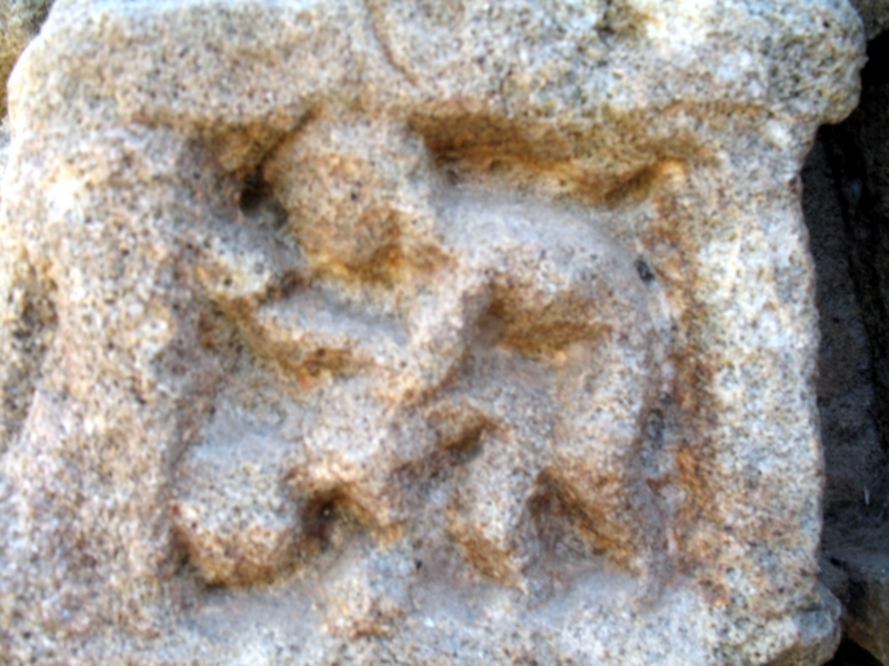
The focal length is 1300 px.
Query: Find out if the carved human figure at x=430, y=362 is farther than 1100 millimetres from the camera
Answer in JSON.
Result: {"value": false}
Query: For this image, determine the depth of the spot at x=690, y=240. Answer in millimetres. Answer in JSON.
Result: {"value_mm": 669}
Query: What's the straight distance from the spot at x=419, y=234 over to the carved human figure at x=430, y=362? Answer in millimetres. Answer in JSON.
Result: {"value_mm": 64}
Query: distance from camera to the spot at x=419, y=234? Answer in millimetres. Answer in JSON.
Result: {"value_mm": 644}
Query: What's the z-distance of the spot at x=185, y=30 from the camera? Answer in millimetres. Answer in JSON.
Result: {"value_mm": 624}
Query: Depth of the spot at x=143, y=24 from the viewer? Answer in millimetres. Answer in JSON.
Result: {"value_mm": 623}
